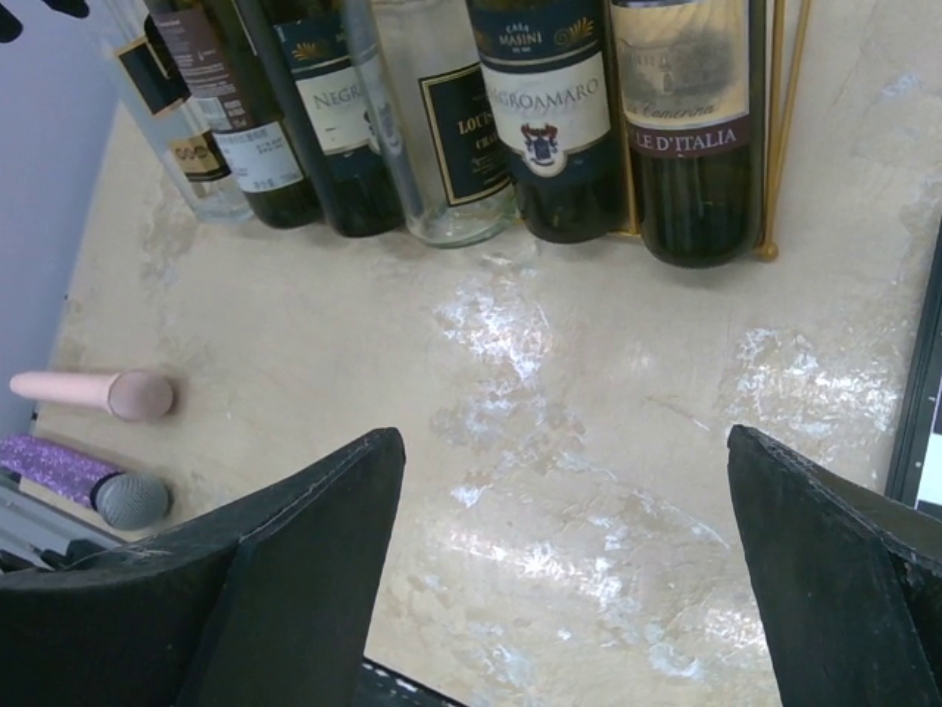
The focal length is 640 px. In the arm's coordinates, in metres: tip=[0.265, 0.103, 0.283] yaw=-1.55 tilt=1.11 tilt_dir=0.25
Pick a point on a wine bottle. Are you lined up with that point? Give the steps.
Wine bottle: at (682, 37)
Spot straight below the gripper: (743, 505)
Error right in the image ≈ 0.010 m (as if seen from straight overhead; perspective puts the point's pixel left of the landing spot)
Error up in the image ≈ 0.205 m
Image right, in the arm's axes = (cos(yaw), sin(yaw)) = (cos(-1.55), sin(-1.55)) = (0.021, -1.000)
Image up, in the arm's axes = (-sin(yaw), cos(yaw)) = (1.000, 0.021)
Move = error right * image right + error up * image up = 0.010 * (0.021, -1.000) + 0.205 * (1.000, 0.021) = (0.205, -0.006) m
Target = tip + move = (0.265, 0.103) + (0.205, -0.006) = (0.470, 0.097) m
Distance to move = sqrt(0.205^2 + (-0.006)^2) = 0.205 m
Lined up (within 0.02 m)? 0.205 >= 0.02, so no
